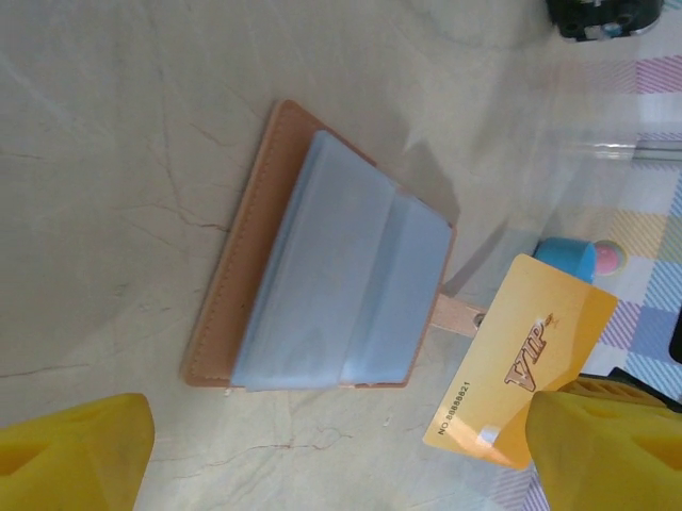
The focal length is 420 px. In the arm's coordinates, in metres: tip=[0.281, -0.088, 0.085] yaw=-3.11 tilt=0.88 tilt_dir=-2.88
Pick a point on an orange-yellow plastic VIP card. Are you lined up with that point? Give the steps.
Orange-yellow plastic VIP card: at (523, 357)
Going straight down, the gripper lands at: (174, 328)
Error right in the picture ≈ 0.102 m
Error up in the picture ≈ -0.026 m
Picture right, in the arm's axes = (cos(yaw), sin(yaw)) = (cos(-3.11), sin(-3.11)) = (-1.000, -0.032)
Picture up, in the arm's axes = (-sin(yaw), cos(yaw)) = (0.032, -1.000)
Move = error right × picture right + error up × picture up = 0.102 × (-1.000, -0.032) + (-0.026) × (0.032, -1.000) = (-0.103, 0.023) m
New position = tip + move = (0.281, -0.088) + (-0.103, 0.023) = (0.178, -0.065) m
Distance to move = √((-0.103)² + 0.023²) = 0.106 m
Lined up (within 0.02 m)? 0.106 ≥ 0.02, so no
